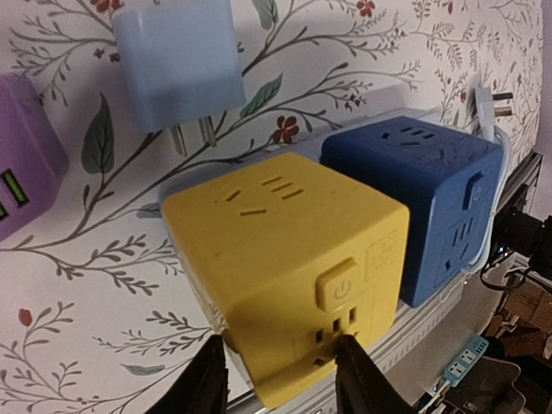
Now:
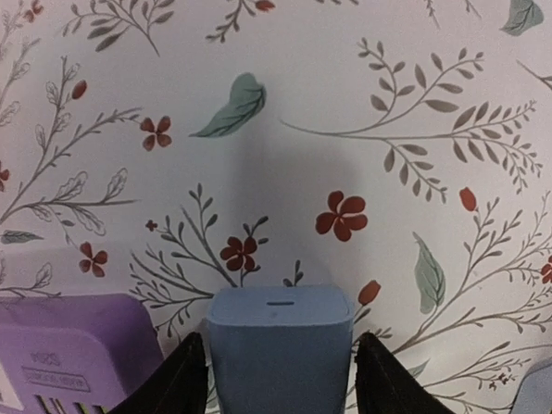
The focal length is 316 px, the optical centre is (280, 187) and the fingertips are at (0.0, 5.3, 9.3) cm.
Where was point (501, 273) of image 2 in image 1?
[321, 1]
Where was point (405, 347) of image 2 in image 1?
[258, 61]
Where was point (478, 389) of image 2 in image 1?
[336, 108]
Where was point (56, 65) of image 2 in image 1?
out of view
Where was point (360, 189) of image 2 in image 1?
out of view
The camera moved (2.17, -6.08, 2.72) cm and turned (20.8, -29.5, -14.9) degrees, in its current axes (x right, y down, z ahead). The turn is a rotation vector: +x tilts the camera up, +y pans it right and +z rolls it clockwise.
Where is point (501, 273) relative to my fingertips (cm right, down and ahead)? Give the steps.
Match in image 1: (321, 1)
Lens distortion: too large to triangulate
Depth by eye ~ 10.3 cm
Right of the camera ~ 8.9 cm
Down from the camera ~ 3.5 cm
From the fingertips = (right, down, depth) - fingertips = (8.9, 3.5, 10.3) - (0.0, 5.3, 9.3) = (8.9, -1.8, 1.0) cm
Between the fingers? no
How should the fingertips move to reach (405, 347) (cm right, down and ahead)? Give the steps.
Match in image 1: (258, 61)
Lens distortion: too large to triangulate
Depth by eye ~ 10.5 cm
Right of the camera ~ 4.8 cm
Down from the camera ~ 6.2 cm
From the fingertips = (right, down, depth) - fingertips = (4.8, 6.2, 10.5) - (0.0, 5.3, 9.3) = (4.8, 0.9, 1.2) cm
Between the fingers? maybe
